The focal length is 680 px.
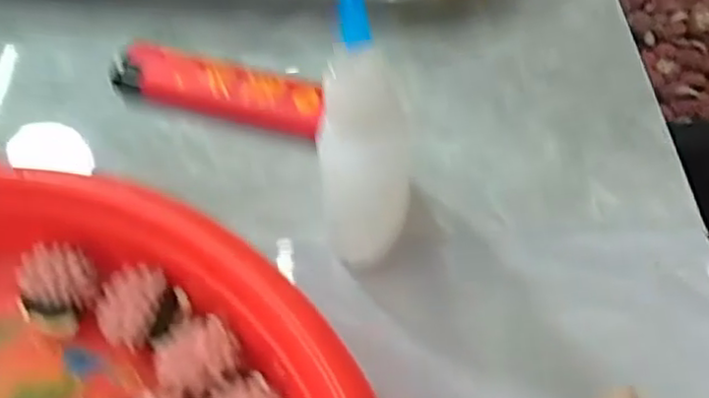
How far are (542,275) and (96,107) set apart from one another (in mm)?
153

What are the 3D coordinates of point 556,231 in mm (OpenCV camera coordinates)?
(57, 9, 191)

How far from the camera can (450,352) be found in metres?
0.17

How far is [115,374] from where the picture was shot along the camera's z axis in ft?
0.57

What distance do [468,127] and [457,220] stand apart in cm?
3.5

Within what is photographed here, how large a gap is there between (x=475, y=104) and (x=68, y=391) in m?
0.14

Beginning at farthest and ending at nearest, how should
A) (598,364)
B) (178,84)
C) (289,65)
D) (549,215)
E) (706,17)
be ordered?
(706,17)
(289,65)
(178,84)
(549,215)
(598,364)

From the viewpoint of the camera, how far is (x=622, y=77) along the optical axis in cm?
22.2

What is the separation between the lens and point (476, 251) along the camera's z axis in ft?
0.62

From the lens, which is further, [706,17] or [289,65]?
[706,17]

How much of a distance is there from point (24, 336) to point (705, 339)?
0.18 meters

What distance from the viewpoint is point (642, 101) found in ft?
0.71

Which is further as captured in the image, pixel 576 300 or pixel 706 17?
pixel 706 17

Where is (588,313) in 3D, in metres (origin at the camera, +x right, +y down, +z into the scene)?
(0.061, 0.030, 0.177)

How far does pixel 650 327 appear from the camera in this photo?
17.3 cm

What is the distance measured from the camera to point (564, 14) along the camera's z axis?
0.24 meters

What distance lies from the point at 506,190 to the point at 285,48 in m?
0.10

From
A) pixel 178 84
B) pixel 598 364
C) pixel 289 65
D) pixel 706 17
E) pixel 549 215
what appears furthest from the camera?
pixel 706 17

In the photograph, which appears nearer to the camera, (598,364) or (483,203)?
(598,364)

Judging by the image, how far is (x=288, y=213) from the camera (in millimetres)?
196

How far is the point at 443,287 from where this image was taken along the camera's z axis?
0.18m

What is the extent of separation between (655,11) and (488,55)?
400 millimetres

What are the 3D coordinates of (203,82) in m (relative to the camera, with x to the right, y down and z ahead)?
(-0.049, -0.038, 0.218)
